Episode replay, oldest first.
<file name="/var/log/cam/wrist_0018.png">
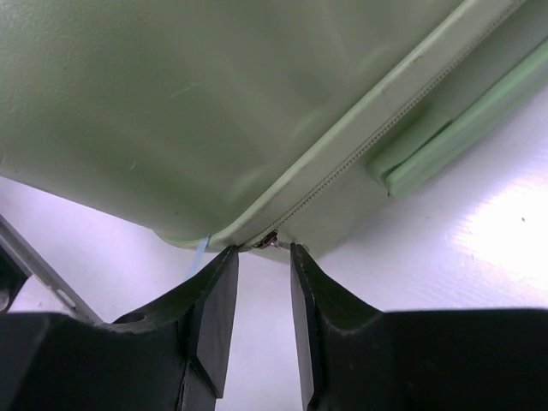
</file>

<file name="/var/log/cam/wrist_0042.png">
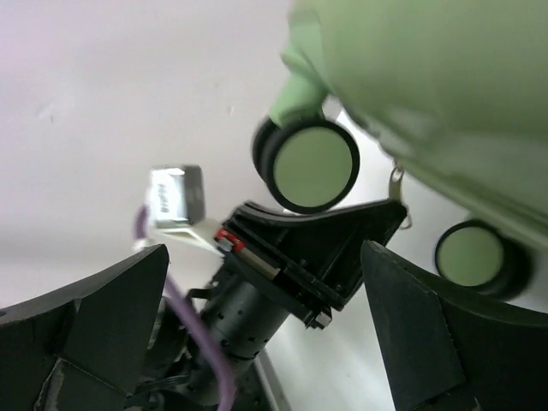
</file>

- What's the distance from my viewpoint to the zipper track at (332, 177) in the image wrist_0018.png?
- 13.9 cm.
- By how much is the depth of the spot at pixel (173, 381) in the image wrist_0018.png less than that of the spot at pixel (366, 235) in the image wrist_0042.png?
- 17.2 cm.
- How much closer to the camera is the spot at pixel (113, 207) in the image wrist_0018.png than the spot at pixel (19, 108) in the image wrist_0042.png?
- 40.5 cm.
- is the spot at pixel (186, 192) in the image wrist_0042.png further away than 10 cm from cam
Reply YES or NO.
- YES.
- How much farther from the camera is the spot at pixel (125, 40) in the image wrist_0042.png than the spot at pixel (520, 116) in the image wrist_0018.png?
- 29.1 cm.
